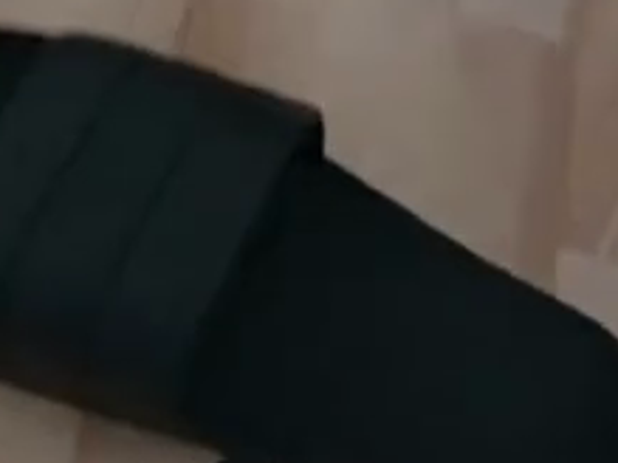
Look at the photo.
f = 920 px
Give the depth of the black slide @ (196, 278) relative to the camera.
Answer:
21 centimetres
